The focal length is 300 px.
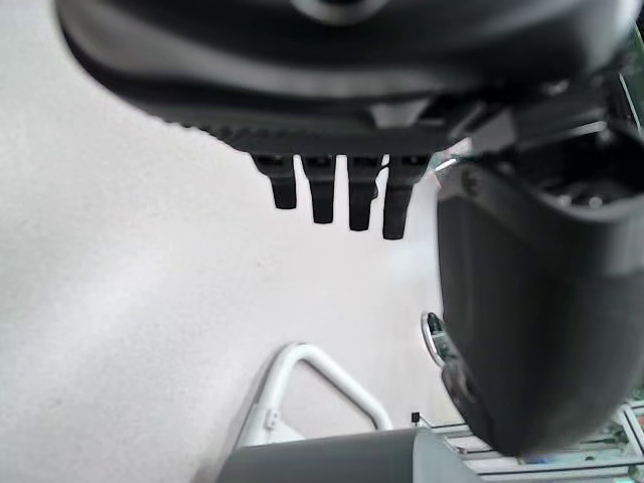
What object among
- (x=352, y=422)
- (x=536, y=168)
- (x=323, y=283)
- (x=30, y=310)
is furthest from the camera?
(x=323, y=283)

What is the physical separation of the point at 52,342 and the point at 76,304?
0.061 m

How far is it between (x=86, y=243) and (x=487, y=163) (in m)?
0.621

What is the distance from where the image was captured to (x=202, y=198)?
72.1 centimetres

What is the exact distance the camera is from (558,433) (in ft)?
0.232

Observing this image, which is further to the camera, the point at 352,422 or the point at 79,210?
the point at 352,422

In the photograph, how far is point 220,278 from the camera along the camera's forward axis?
26.79 inches

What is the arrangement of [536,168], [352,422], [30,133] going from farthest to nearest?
1. [352,422]
2. [30,133]
3. [536,168]

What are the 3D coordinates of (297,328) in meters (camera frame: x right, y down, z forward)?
(-0.104, 0.210, 0.811)

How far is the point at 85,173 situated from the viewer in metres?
0.537

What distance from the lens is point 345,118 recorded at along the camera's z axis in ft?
0.203

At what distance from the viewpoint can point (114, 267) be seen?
20.55 inches

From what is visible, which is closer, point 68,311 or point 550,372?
point 550,372

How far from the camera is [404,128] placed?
2.50 inches

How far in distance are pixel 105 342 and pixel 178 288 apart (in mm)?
150

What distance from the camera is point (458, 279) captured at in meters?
0.079

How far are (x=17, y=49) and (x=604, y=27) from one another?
0.811 meters

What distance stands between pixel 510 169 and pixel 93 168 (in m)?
0.693

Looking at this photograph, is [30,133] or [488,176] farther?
[30,133]

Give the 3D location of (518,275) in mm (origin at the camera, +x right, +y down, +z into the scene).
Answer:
(38, 6, 64)

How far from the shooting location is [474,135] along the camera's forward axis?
6.5 cm

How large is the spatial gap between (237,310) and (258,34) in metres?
0.690

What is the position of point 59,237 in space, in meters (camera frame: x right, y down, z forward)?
(-0.430, -0.016, 0.476)
